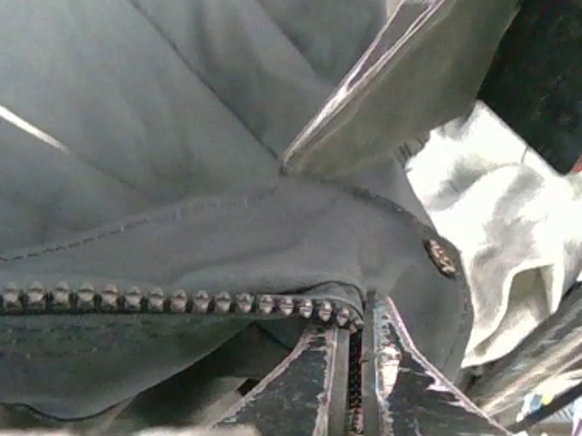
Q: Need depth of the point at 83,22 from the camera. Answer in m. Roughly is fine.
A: The camera is 0.28 metres from the point at 83,22.
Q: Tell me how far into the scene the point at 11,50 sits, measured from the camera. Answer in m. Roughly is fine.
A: Looks like 0.26 metres.
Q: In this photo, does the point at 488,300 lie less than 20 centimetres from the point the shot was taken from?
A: no
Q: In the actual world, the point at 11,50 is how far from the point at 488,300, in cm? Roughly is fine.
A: Estimated: 25 centimetres.
